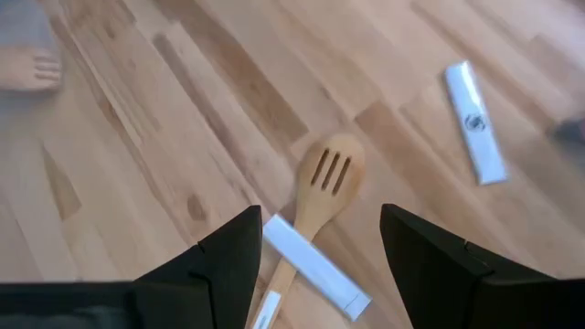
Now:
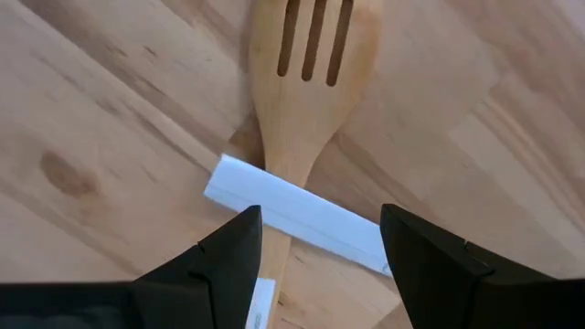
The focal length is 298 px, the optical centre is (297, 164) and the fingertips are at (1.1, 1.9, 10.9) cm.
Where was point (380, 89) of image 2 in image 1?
[359, 205]
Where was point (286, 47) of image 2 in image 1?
[317, 173]
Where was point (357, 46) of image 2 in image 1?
[349, 179]
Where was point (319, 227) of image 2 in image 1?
[313, 267]
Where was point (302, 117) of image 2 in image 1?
[317, 206]
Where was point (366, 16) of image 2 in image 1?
[355, 168]
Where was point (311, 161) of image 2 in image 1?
[317, 229]
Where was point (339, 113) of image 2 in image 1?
[335, 209]
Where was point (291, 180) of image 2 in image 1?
[305, 236]
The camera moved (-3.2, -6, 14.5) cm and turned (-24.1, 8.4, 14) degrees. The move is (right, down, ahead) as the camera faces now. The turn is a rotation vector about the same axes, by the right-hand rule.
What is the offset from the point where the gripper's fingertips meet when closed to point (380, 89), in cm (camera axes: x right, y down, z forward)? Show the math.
In image 1: (359, 205)
Lens distortion: small
With the camera's turn undone = (359, 205) rotated by (24.1, -8.4, -14) degrees = (308, 67)
Parallax in x = 308 - 380 = -72 px
Pixels from centre = 308 - 297 = 11 px
Depth = (focal length × move right - pixels from centre × move ahead) / parallax = (298 × (-3.2) - 11 × 14.5) / (-72) = (-953.6 - 159.5) / (-72) = -1113.1 / (-72) = 15.5 cm
Right of the camera = (x - centre x) × depth / focal length = (380 - 297) × 15.5 / 298 = 4.3 cm
Down from the camera = (y - centre y) × depth / focal length = (89 - 164) × 15.5 / 298 = -3.9 cm
From the fingertips = (right, down, depth) - fingertips = (4.3, -3.9, 15.5) - (1.1, 1.9, 10.9) = (3.2, -5.8, 4.6) cm
Between the fingers? no
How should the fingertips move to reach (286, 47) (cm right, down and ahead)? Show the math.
In image 1: (317, 173)
Lens distortion: small
With the camera's turn undone = (317, 173) rotated by (24.1, -8.4, -14) degrees = (258, 42)
Parallax in x = 258 - 286 = -28 px
Pixels from centre = 258 - 297 = -39 px
Depth = (focal length × move right - pixels from centre × move ahead) / parallax = (298 × (-3.2) - (-39) × 14.5) / (-28) = (-953.6 - (-565.5)) / (-28) = -388.1 / (-28) = 13.9 cm
Right of the camera = (x - centre x) × depth / focal length = (286 - 297) × 13.9 / 298 = -0.5 cm
Down from the camera = (y - centre y) × depth / focal length = (47 - 164) × 13.9 / 298 = -5.5 cm
From the fingertips = (right, down, depth) - fingertips = (-0.5, -5.5, 13.9) - (1.1, 1.9, 10.9) = (-1.6, -7.4, 3.0) cm
Between the fingers? no
